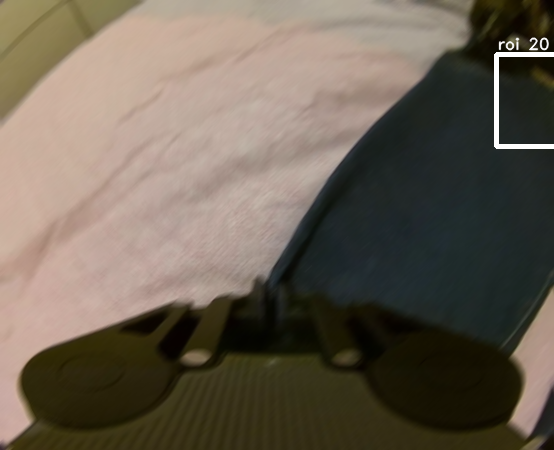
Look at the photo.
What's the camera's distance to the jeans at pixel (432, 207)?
5.7 in

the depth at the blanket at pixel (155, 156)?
7.3 in

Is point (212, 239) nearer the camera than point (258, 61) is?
yep

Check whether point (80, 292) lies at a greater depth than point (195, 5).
nope

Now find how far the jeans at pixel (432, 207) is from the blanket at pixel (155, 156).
8.1 in

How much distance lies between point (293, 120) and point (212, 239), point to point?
4.2 in

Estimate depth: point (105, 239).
6.4 in

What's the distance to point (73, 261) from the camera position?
6.3 in

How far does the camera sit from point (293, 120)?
7.3 in

